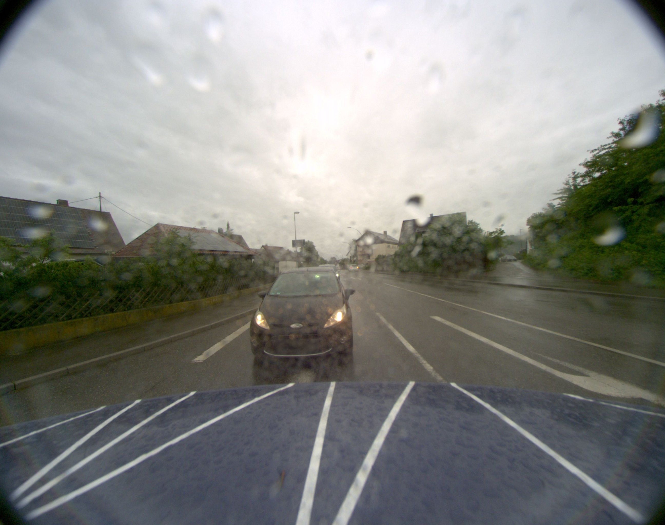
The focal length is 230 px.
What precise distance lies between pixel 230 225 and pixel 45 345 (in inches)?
1695

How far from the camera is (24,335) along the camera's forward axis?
4.63 metres

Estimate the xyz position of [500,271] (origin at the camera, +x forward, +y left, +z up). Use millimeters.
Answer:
(19754, -14089, -553)

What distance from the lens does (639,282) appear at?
9657 millimetres

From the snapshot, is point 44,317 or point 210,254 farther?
point 210,254

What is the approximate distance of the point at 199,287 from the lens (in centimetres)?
826

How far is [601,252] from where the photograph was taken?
42.0 ft

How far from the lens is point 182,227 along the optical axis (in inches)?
765

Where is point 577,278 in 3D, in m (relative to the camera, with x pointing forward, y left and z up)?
(12.48, -13.04, -0.72)

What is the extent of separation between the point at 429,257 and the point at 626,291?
1381 cm

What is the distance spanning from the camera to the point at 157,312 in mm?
6827

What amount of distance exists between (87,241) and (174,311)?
2373 cm

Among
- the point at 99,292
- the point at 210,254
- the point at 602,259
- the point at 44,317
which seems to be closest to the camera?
the point at 44,317

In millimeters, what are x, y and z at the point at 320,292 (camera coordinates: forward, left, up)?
(6084, 349, -710)

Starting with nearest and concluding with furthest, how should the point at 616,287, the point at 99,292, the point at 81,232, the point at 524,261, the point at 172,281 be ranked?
the point at 99,292 < the point at 172,281 < the point at 616,287 < the point at 81,232 < the point at 524,261

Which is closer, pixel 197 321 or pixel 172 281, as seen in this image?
pixel 197 321

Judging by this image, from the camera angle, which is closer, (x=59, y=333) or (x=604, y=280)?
(x=59, y=333)

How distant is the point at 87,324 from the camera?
5444 mm

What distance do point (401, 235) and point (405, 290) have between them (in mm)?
28906

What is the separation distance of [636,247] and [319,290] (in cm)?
1543

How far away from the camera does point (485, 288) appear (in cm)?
1288

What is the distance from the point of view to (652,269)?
31.0 ft

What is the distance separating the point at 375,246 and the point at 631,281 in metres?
59.4
